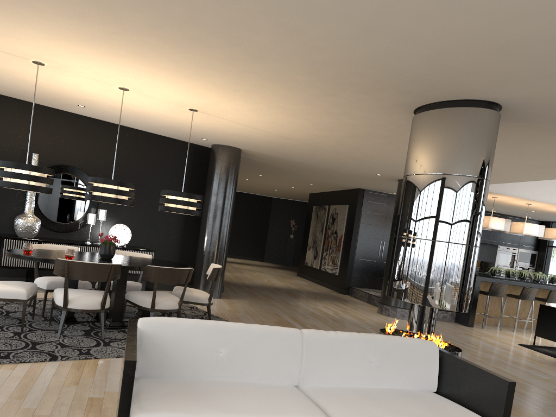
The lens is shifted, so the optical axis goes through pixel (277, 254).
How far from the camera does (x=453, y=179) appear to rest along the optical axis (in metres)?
4.20

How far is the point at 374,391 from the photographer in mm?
2908

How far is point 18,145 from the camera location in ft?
23.0

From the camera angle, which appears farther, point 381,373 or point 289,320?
point 289,320

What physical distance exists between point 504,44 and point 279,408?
2.60m

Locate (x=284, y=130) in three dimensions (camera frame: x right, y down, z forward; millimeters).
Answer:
(92, -1683, 6484)

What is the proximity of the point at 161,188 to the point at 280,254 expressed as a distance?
39.0 ft

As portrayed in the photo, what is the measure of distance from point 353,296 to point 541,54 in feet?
30.4

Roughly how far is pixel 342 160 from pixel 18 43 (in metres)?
5.24

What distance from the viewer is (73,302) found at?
189 inches

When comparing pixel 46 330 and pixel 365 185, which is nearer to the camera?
pixel 46 330

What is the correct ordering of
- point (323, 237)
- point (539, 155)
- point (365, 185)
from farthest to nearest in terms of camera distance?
point (323, 237) → point (365, 185) → point (539, 155)

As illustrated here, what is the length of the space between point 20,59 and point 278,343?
4220 millimetres

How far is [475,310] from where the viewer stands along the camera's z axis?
31.7 feet

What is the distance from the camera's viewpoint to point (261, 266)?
17.6 meters

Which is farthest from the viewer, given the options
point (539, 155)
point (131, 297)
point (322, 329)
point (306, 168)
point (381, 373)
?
point (306, 168)

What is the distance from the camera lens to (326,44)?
3.42 meters

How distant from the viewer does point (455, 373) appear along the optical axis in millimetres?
2994

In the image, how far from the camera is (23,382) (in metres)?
3.54

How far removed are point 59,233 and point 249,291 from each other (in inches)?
160

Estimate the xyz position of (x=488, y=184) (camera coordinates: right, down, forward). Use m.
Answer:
(1.87, -0.62, 4.24)

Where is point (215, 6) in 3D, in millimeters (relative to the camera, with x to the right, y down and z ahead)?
(-397, -1585, 3060)
